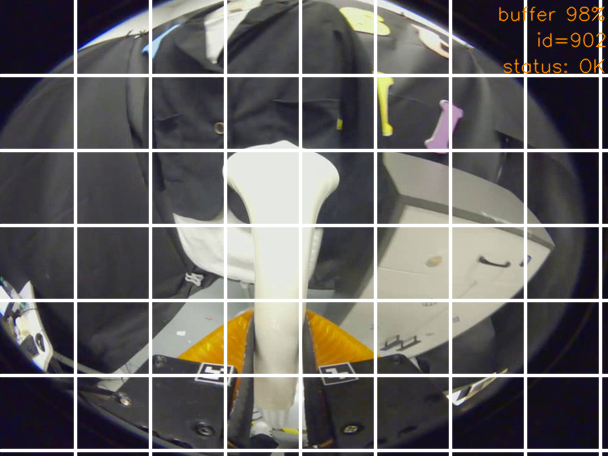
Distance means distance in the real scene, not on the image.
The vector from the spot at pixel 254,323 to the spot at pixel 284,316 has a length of 21 mm.
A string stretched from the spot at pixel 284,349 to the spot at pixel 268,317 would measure 26 mm.
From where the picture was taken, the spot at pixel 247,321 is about 117 mm away.
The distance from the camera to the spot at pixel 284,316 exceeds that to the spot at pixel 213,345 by 30 mm.
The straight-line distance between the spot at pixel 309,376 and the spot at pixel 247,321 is 68 mm.
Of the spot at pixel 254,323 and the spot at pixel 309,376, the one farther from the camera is the spot at pixel 254,323.
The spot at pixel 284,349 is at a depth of 99 mm.
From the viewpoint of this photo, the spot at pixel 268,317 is 110 mm away.
